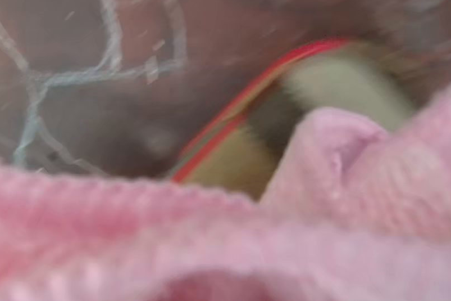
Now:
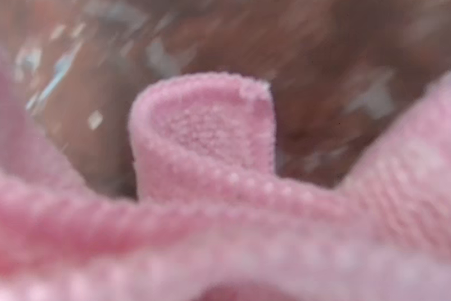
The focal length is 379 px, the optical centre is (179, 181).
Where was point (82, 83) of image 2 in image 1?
out of view
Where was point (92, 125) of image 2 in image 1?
out of view
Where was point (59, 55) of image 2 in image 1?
out of view
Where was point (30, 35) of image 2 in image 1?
out of view
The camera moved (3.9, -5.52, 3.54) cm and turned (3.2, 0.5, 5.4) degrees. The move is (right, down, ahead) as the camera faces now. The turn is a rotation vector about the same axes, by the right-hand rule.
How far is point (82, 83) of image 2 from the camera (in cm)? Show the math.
Same point in image 1: out of view, so can't triangulate
Depth by eye ≈ 9.4 cm
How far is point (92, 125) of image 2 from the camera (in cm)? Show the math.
Same point in image 1: out of view, so can't triangulate
Depth by eye ≈ 9.8 cm
